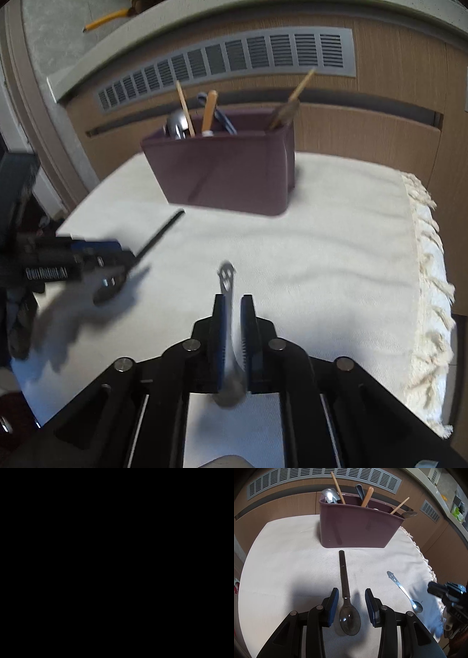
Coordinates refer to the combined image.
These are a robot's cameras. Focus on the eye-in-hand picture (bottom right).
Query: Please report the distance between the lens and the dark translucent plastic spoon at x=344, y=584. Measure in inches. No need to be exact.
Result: It's 6 in away.
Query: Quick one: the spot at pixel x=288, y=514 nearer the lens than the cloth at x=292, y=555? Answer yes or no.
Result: No.
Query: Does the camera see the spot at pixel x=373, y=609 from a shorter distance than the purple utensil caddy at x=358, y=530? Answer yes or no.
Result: Yes.
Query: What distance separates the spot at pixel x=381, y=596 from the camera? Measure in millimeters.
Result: 159 mm or so.
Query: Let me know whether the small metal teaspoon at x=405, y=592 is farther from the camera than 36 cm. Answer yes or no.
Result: No.
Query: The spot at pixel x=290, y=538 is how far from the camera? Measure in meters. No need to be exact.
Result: Estimated at 0.19 m.
